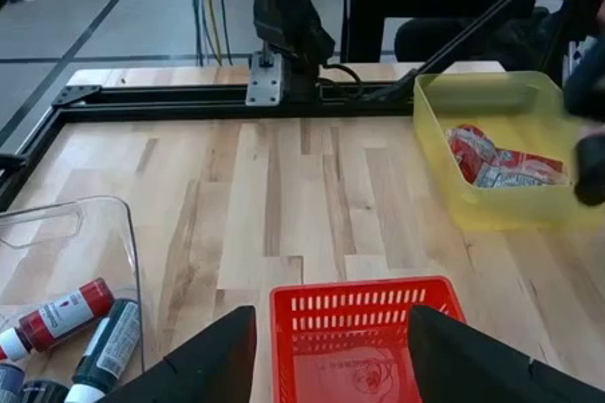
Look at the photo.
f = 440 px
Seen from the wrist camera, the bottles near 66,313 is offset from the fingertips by 21.1 cm left.
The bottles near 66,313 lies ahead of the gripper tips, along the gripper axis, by 23.7 cm.
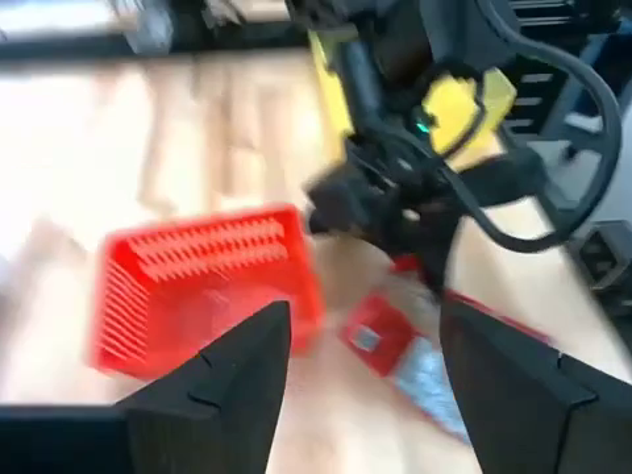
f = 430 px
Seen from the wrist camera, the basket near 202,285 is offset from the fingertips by 12.1 cm left.
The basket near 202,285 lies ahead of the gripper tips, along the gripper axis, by 23.4 cm.
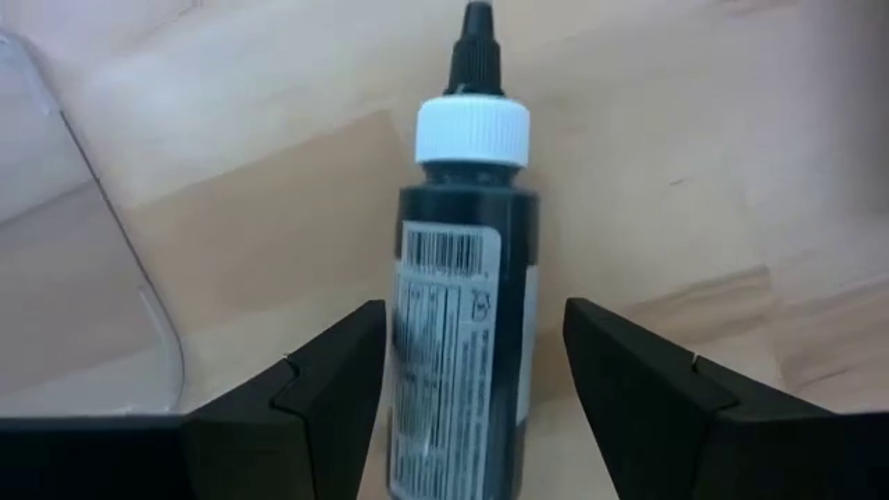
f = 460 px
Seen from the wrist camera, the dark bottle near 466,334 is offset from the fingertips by 0.5 cm left.
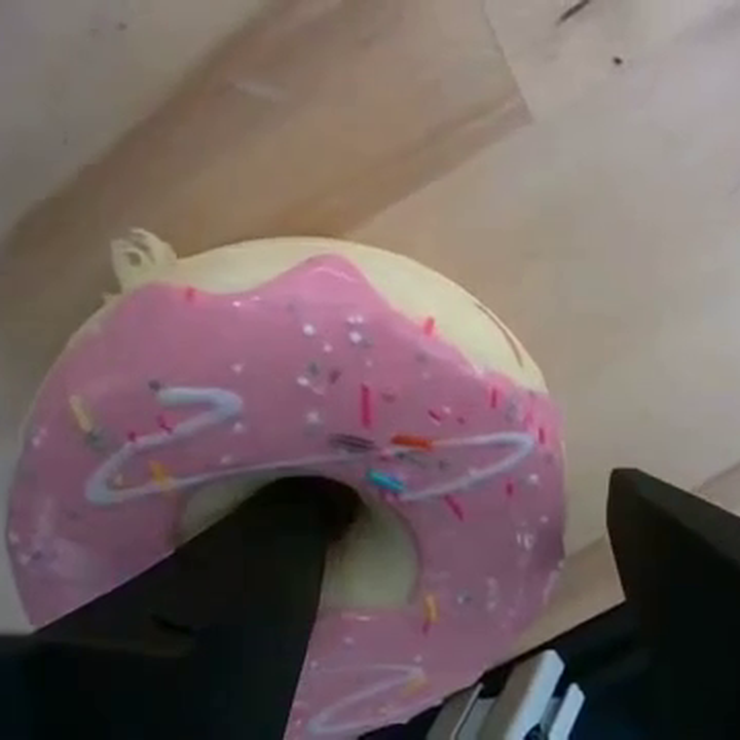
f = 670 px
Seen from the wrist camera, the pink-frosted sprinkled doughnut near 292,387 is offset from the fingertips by 2.4 cm left.
